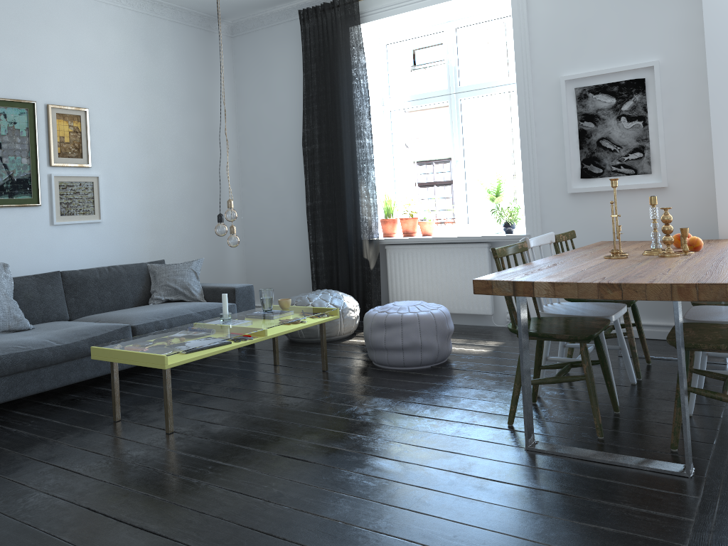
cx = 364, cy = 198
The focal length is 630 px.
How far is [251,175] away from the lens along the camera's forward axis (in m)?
6.62

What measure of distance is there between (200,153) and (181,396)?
10.1 ft

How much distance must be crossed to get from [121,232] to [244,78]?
214 centimetres

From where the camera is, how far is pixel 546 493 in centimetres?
220

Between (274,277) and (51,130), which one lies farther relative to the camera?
(274,277)

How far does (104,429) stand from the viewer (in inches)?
125

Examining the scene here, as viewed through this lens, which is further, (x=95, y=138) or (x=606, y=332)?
(x=95, y=138)

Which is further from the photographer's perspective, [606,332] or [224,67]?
[224,67]

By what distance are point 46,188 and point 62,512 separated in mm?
3257

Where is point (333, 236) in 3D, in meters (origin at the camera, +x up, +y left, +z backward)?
(-0.36, 0.28, -5.85)

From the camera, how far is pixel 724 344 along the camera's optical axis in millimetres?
2380

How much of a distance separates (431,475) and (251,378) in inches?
74.4

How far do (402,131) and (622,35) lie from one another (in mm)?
2251

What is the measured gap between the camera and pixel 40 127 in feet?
16.2

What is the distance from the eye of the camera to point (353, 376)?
3922mm

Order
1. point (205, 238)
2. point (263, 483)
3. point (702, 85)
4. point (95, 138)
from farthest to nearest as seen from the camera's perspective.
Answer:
1. point (205, 238)
2. point (95, 138)
3. point (702, 85)
4. point (263, 483)

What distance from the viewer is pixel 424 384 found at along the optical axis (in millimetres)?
3656

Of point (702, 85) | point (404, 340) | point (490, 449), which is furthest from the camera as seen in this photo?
point (702, 85)

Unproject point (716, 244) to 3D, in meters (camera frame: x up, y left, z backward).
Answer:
(-0.27, -2.07, -3.68)

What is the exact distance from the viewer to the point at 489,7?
550 centimetres

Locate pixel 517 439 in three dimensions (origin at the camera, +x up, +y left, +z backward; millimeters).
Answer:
(-1049, -666, -2720)

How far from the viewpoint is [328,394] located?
3559 mm

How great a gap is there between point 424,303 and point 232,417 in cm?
156
